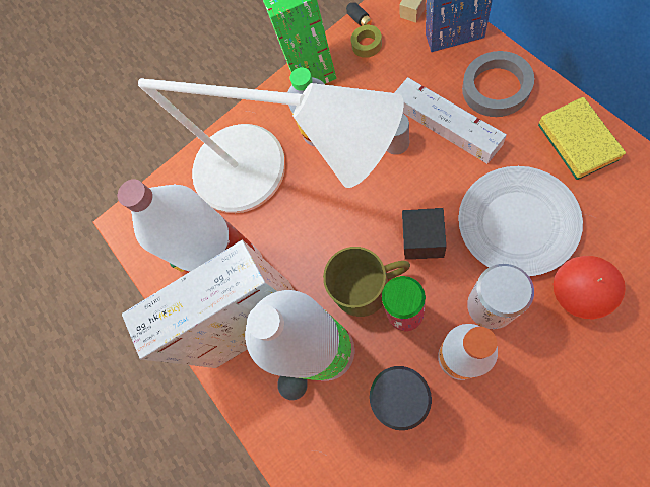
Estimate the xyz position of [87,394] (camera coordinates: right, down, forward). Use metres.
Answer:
(-0.816, 0.519, 1.646)

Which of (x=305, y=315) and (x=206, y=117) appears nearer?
(x=305, y=315)

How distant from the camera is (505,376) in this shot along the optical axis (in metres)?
0.66

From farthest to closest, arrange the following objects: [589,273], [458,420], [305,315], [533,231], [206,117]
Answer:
[206,117], [533,231], [458,420], [589,273], [305,315]

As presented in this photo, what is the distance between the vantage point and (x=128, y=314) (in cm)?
54.9

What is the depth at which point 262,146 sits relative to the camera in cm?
81.5

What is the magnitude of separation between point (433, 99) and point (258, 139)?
29.7cm

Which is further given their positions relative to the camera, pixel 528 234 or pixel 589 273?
pixel 528 234

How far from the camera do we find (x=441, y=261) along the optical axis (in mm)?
721

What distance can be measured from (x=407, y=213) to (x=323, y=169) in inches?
7.21

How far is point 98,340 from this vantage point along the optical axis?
169.8 centimetres

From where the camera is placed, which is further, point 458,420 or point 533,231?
point 533,231

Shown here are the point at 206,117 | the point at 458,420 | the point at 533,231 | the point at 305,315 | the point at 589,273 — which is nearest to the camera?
the point at 305,315

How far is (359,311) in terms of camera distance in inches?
26.65

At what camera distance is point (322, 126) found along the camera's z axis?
19.62 inches

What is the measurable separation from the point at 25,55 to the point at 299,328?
2.38 m

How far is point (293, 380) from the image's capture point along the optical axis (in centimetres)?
66.7

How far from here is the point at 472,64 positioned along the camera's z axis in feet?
2.57

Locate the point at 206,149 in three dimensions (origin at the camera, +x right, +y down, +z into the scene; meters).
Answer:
(-0.206, -0.164, 0.833)

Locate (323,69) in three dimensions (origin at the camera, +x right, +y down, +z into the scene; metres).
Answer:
(-0.003, -0.296, 0.814)

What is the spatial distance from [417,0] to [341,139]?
1.565 feet

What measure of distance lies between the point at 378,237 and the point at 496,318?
0.750 ft

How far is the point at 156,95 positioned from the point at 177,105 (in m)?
1.39
